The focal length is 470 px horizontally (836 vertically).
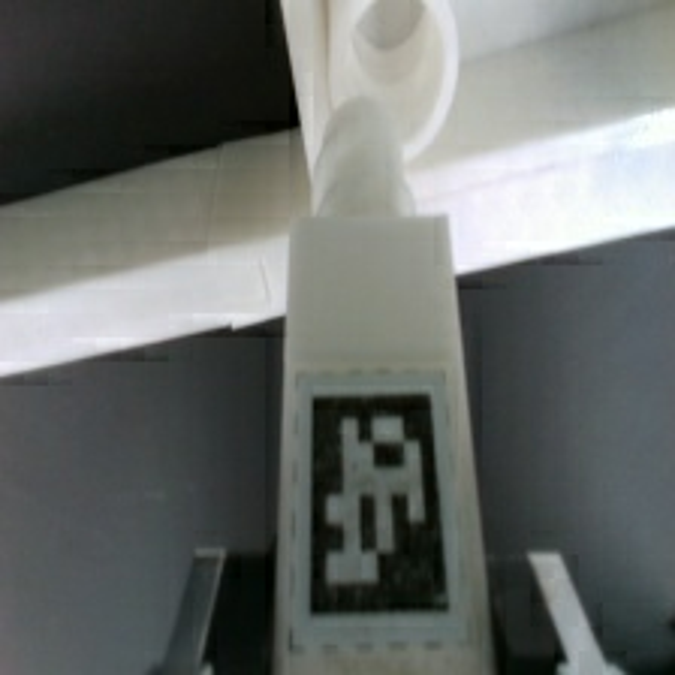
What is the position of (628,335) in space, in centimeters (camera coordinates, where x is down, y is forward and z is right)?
(0.1, 21.8, 13.0)

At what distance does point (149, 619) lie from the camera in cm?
36.2

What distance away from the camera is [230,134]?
167mm

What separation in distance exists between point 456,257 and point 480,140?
2.4 cm

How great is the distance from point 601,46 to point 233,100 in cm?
11.7

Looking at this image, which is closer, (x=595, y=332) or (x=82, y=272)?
(x=82, y=272)

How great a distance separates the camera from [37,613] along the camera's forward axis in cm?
35.6

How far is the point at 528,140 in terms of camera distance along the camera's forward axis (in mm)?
136

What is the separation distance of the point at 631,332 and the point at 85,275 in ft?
0.74

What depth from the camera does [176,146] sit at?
170 mm

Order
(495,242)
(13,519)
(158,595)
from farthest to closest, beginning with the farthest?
(158,595) → (13,519) → (495,242)

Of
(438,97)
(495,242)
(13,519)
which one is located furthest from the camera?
(13,519)

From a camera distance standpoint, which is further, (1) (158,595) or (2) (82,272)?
(1) (158,595)

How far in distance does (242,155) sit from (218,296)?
0.03m

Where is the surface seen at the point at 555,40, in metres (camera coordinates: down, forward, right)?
(-0.051, 0.149, 0.067)

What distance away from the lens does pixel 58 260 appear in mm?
165

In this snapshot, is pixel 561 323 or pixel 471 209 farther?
pixel 561 323

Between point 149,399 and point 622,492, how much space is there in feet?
0.88

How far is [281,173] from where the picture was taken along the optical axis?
0.16m

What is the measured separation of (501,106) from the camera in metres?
0.14

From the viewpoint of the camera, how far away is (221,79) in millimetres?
158

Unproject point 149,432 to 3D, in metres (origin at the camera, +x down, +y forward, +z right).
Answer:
(0.030, 0.251, -0.102)

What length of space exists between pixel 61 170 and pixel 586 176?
0.581ft
